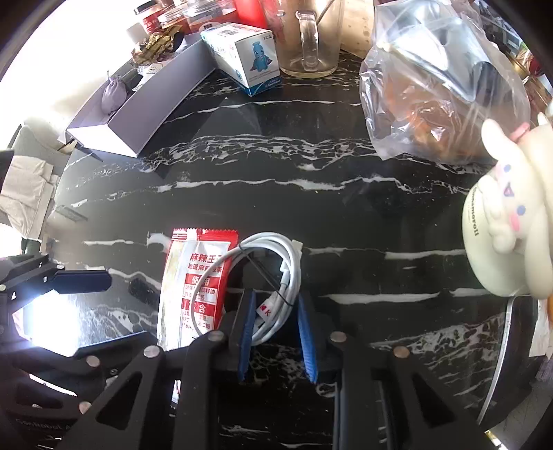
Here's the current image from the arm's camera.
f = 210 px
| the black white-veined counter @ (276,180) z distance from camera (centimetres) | 16 |
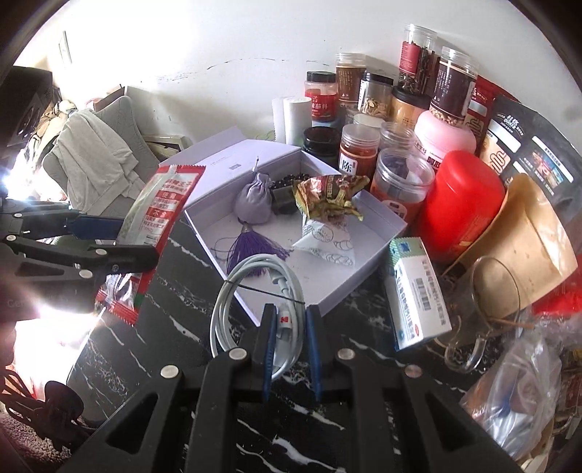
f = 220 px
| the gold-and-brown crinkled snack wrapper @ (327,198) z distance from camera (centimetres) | 25 |
